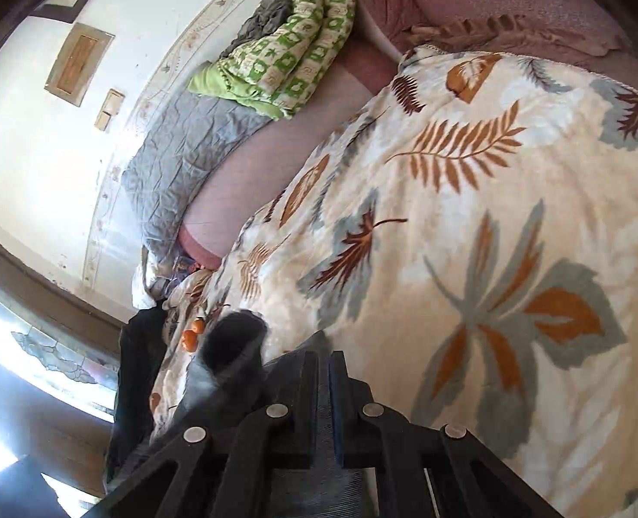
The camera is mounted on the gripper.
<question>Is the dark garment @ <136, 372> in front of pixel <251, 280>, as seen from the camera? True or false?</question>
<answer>false</answer>
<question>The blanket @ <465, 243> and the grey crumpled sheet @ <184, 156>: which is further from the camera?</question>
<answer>the grey crumpled sheet</answer>
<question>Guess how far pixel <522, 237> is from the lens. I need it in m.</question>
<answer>0.140m</answer>
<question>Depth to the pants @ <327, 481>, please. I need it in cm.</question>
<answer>13.5cm</answer>
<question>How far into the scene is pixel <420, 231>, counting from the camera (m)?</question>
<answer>0.220m</answer>
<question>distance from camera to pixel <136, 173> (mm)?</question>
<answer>730mm</answer>
